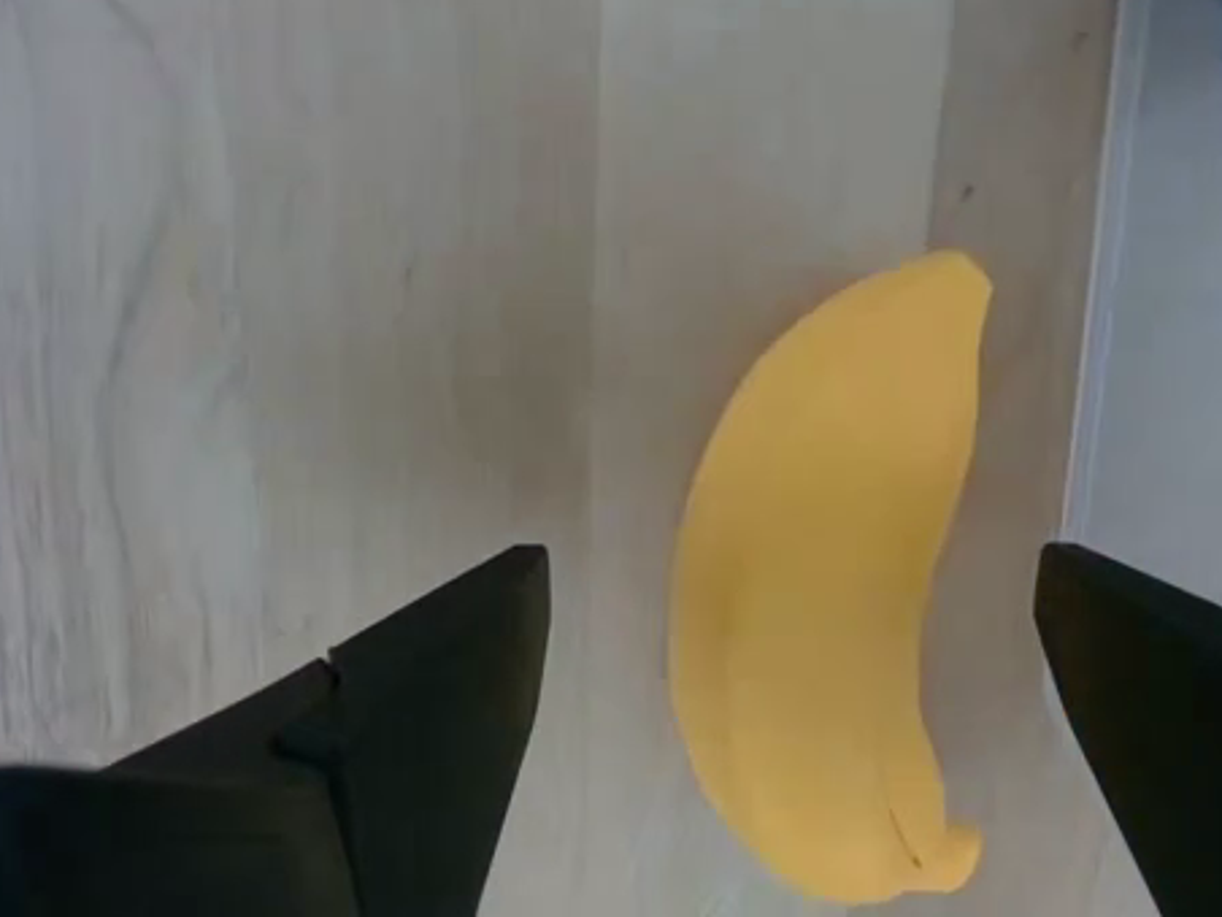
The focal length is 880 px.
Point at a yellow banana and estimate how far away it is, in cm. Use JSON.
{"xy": [828, 482], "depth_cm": 10.4}
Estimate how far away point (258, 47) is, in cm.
10.8
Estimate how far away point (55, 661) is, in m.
0.125
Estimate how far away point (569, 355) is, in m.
0.123
